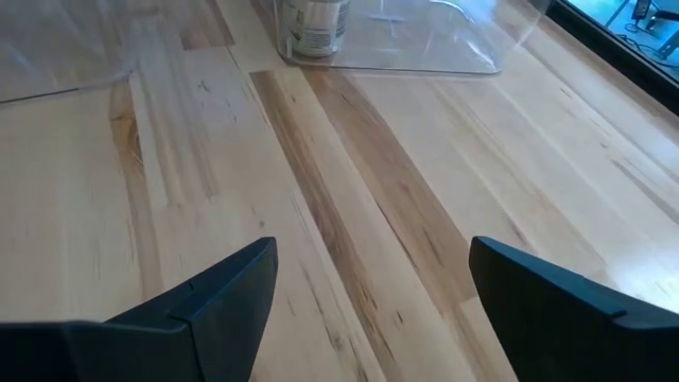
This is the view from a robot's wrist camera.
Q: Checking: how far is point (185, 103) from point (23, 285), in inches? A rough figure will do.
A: 6 inches
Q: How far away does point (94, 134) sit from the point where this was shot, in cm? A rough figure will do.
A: 22 centimeters
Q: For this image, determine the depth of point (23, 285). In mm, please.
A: 166 millimeters
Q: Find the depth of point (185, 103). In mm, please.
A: 254 millimeters
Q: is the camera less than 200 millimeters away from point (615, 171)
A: no
